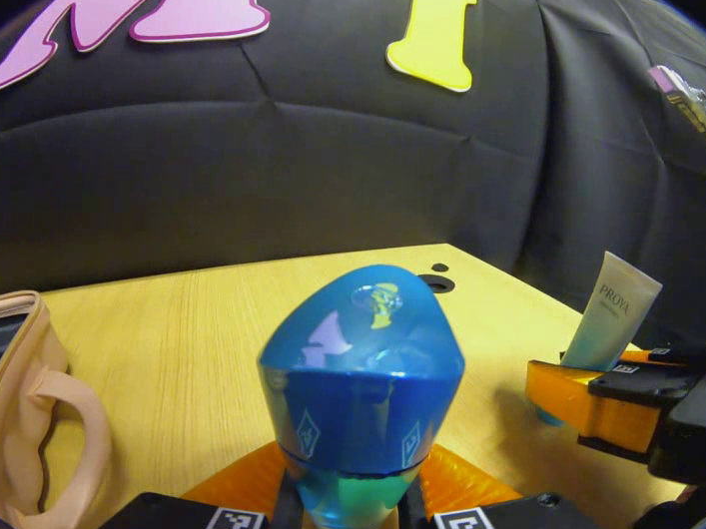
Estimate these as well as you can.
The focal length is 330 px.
The blue bottle at pixel column 359, row 395 to the tube at pixel column 613, row 309, how far in cm? No need to be exact. Number only.
=> 16
Point column 256, row 319 to the wooden table at pixel column 184, row 355, how far in cm? No need to be exact. Number only.
=> 9
Point column 345, row 363 to point column 257, row 66, how far in cm? No need to be exact. Number only.
=> 36
Point column 558, row 171 to point column 327, row 334, how far in cm? No need to be exact. Number only.
=> 69
